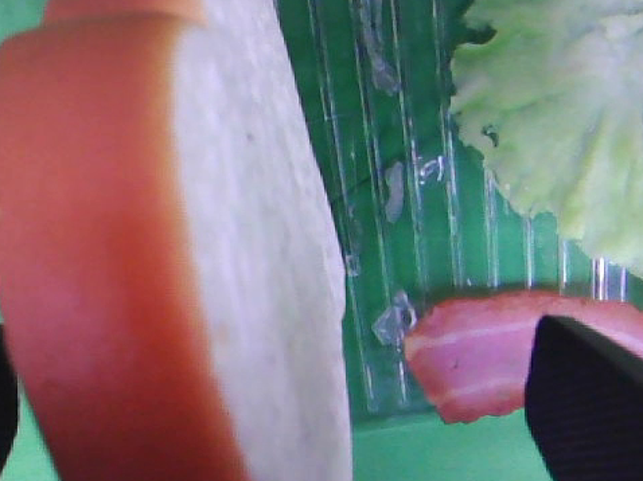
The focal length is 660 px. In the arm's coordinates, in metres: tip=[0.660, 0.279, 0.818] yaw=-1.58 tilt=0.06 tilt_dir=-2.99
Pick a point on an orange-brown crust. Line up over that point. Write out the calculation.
Orange-brown crust: at (71, 157)
Going straight down, the gripper lands at: (263, 179)
Error right in the picture ≈ -0.021 m
Error up in the picture ≈ 0.056 m
Picture right, in the arm's axes = (cos(yaw), sin(yaw)) = (cos(-1.58), sin(-1.58)) = (-0.009, -1.000)
Picture up, in the arm's axes = (-sin(yaw), cos(yaw)) = (1.000, -0.009)
Move = error right × picture right + error up × picture up = -0.021 × (-0.009, -1.000) + 0.056 × (1.000, -0.009) = (0.056, 0.020) m
Goal = tip + move = (0.660, 0.279) + (0.056, 0.020) = (0.716, 0.299) m
Length of the move = √(0.056² + 0.020²) = 0.059 m
Lined up before moving (within 0.02 m)? 0.059 ≥ 0.02, so no
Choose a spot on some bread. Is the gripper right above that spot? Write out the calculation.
Bread: at (160, 234)
Going straight down, the gripper lands at: (263, 179)
Error right in the picture ≈ -0.012 m
Error up in the picture ≈ 0.049 m (measured parallel to the ground, though from here the point appears below the landing spot)
Picture right, in the arm's axes = (cos(yaw), sin(yaw)) = (cos(-1.58), sin(-1.58)) = (-0.009, -1.000)
Picture up, in the arm's axes = (-sin(yaw), cos(yaw)) = (1.000, -0.009)
Move = error right × picture right + error up × picture up = -0.012 × (-0.009, -1.000) + 0.049 × (1.000, -0.009) = (0.049, 0.012) m
Goal = tip + move = (0.660, 0.279) + (0.049, 0.012) = (0.709, 0.291) m
Length of the move = √(0.049² + 0.012²) = 0.050 m
Lined up (within 0.02 m)? 0.050 ≥ 0.02, so no
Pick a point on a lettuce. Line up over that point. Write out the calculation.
Lettuce: at (579, 100)
Going straight down, the gripper lands at: (263, 179)
Error right in the picture ≈ 0.090 m
Error up in the picture ≈ 0.026 m
Picture right, in the arm's axes = (cos(yaw), sin(yaw)) = (cos(-1.58), sin(-1.58)) = (-0.009, -1.000)
Picture up, in the arm's axes = (-sin(yaw), cos(yaw)) = (1.000, -0.009)
Move = error right × picture right + error up × picture up = 0.090 × (-0.009, -1.000) + 0.026 × (1.000, -0.009) = (0.025, -0.090) m
Goal = tip + move = (0.660, 0.279) + (0.025, -0.090) = (0.685, 0.189) m
Length of the move = √(0.025² + (-0.090)²) = 0.093 m
Lined up before moving (within 0.02 m)? 0.093 ≥ 0.02, so no
